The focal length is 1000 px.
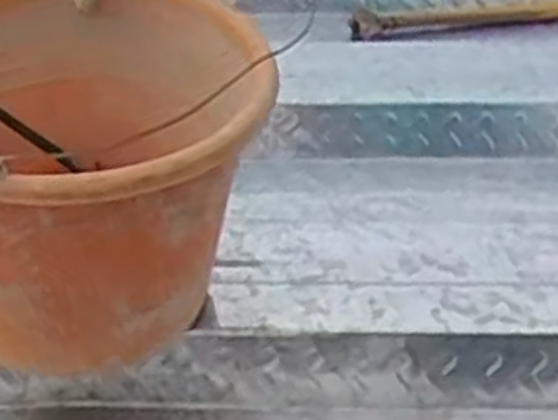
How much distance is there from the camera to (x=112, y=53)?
74.6cm

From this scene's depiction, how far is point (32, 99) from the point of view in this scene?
0.747m

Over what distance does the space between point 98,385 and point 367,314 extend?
0.669 ft

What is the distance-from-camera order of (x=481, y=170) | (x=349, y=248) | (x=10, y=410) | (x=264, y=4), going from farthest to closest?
1. (x=264, y=4)
2. (x=481, y=170)
3. (x=349, y=248)
4. (x=10, y=410)

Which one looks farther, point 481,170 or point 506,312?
point 481,170

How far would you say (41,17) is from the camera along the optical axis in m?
0.718

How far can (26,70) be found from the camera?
729 mm

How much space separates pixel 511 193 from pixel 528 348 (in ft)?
0.797

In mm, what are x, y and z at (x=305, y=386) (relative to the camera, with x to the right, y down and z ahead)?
(18, 127, 732)

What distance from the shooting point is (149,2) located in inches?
28.91

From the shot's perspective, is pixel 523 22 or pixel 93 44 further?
pixel 523 22

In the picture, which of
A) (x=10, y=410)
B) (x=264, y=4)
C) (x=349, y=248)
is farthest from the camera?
(x=264, y=4)

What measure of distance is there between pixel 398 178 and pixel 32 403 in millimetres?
420

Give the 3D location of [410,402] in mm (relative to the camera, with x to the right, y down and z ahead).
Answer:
(93, 137, 734)

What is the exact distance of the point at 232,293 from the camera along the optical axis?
2.480 feet

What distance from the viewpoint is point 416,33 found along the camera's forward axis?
1227 millimetres

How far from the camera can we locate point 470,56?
3.685ft

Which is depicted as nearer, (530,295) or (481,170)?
(530,295)

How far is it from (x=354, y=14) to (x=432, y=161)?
323 millimetres

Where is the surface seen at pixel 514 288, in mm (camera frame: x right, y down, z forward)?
(176, 58, 771)

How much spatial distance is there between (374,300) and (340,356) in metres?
0.052

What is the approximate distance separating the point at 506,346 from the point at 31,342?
0.336 metres

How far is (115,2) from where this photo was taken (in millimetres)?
725
